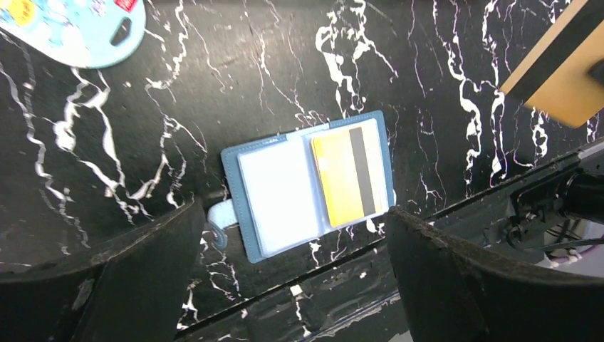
Q: Please identify whether the yellow-orange card at [340, 178] or the tan striped card at [563, 85] is closer to the gripper's fingertips.
A: the yellow-orange card
Q: left or right: which way does the tan striped card at [563, 85] go to reach the card holder at [267, 189]?
A: left
Q: In image coordinates, must the tan striped card at [563, 85] move up or down to reach the card holder at [267, 189]?
A: down
